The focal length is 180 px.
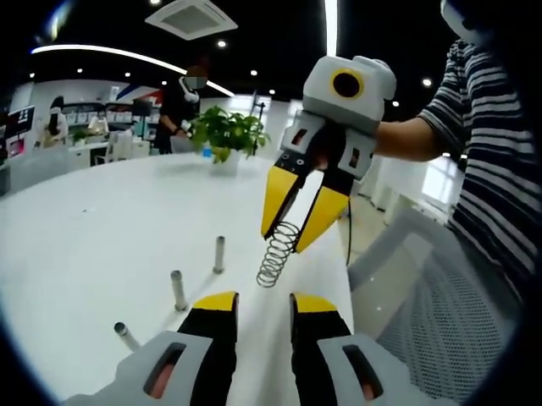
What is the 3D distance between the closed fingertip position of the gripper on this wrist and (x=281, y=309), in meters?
0.110

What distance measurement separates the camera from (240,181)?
0.752 m

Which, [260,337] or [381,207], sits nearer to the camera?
[260,337]

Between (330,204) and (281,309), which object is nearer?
(330,204)

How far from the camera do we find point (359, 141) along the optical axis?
0.451 ft

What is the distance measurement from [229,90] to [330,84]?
5361mm

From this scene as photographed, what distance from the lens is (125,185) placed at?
0.464 m

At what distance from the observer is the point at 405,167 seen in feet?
10.914

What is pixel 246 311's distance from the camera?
0.188 metres

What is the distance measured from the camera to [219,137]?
75.1 cm

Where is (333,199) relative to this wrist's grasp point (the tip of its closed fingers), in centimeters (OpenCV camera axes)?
(4.7, -6.6, 2.0)

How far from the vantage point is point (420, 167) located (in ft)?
9.740

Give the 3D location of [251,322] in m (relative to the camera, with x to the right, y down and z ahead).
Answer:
(-0.019, 0.129, 0.174)

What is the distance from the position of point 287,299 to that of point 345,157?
0.614 ft

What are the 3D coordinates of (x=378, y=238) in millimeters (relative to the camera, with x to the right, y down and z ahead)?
(198, 52, 277)

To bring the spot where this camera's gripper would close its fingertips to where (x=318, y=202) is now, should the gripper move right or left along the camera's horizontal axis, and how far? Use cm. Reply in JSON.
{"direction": "right", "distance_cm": 3.5}

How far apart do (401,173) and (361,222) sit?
1972 mm

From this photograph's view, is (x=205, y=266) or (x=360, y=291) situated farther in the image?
(x=360, y=291)

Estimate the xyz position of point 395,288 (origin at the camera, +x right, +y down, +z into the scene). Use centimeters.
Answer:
(20.5, 12.8, 21.8)

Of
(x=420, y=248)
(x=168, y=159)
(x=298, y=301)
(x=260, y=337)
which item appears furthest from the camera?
(x=168, y=159)

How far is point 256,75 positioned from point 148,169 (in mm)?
4455

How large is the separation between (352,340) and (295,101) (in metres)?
5.046

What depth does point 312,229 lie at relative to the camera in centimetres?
12.9

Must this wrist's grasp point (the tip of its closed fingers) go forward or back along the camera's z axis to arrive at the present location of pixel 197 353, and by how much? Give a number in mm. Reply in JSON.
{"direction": "back", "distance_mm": 69}

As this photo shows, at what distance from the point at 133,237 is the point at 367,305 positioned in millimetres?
430

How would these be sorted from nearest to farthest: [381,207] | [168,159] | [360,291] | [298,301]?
[298,301] → [360,291] → [168,159] → [381,207]

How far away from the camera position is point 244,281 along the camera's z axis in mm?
237
